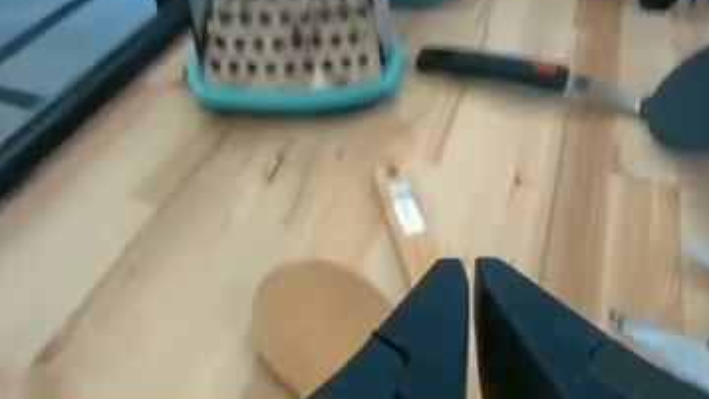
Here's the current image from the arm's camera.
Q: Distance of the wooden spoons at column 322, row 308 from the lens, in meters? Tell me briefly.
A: Maybe 0.316 m.
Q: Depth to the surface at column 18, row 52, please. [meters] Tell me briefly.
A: That's 2.191 m.
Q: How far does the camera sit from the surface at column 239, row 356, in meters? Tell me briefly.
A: The depth is 0.325 m.
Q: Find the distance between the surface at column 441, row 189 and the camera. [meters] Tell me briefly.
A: I'd estimate 0.407 m.
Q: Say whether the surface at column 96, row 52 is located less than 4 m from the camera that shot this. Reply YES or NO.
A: YES
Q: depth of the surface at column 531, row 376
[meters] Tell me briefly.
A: It's 0.069 m away.
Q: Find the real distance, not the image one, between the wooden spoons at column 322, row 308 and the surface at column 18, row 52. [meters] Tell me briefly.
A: That's roughly 2.229 m.
